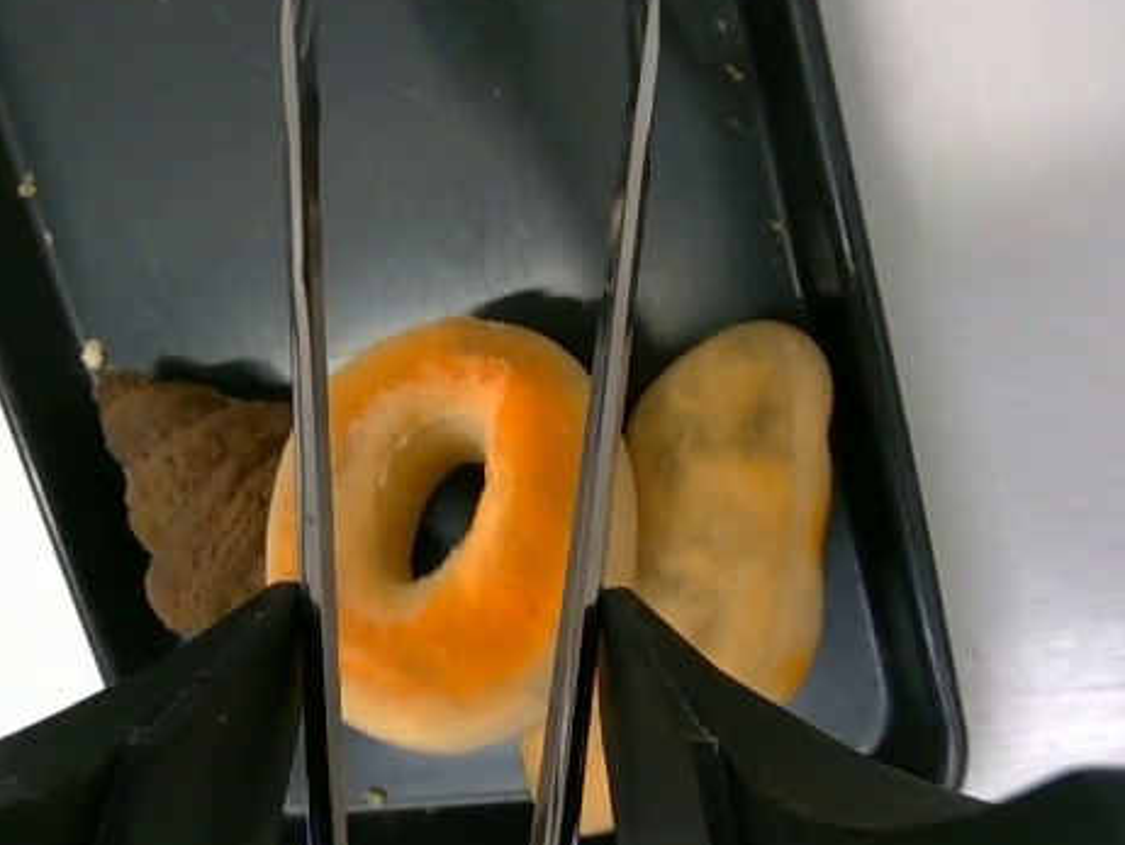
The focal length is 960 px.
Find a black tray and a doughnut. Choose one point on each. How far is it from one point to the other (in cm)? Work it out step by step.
Black tray: pixel (79, 54), depth ~ 26.9 cm
Doughnut: pixel (446, 651), depth ~ 19.6 cm
Difference in the image plane ~ 19.0 cm
Depth difference = 26.9 - 19.6 = 7.3 cm
Total distance = sqrt(difference in the image plane**2 + depth difference**2) = sqrt(19.0**2 + 7.3**2) = 20.4 cm
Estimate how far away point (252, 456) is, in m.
0.237
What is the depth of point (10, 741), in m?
0.087
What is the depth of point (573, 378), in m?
0.206
